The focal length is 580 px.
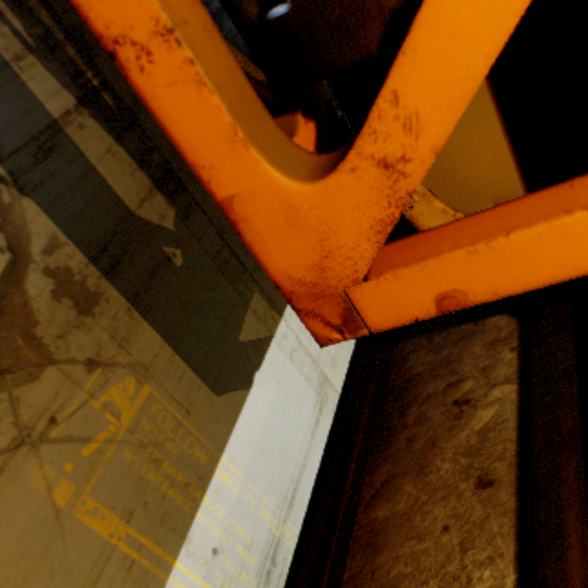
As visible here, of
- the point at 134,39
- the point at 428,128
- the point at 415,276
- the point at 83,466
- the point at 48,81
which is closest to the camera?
the point at 428,128

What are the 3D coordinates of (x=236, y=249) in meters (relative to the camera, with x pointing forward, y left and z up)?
(5.03, 0.43, 0.32)

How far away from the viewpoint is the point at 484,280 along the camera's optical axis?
85 cm

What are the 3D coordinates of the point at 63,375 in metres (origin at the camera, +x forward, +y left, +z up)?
(3.36, 1.24, -0.48)

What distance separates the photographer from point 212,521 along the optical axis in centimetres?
387

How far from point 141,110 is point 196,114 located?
401 centimetres

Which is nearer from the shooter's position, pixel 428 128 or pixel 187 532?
pixel 428 128

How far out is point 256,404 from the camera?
462 centimetres

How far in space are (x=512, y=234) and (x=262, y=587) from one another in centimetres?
396

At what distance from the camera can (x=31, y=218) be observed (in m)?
3.55

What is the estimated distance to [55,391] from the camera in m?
3.29

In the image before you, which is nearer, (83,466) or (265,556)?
(83,466)

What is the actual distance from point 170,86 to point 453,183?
0.58 meters

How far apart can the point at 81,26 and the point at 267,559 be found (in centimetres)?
386

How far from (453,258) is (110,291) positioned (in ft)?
10.7

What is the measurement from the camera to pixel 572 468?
1006mm

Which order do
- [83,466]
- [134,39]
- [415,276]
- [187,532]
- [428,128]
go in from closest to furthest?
[428,128]
[134,39]
[415,276]
[83,466]
[187,532]

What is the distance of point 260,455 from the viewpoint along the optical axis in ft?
14.6

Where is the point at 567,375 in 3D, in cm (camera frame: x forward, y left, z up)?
(119, -60, -18)

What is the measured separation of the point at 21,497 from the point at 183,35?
2.80 metres

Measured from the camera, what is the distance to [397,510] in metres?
1.22

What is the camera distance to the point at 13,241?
3410 millimetres
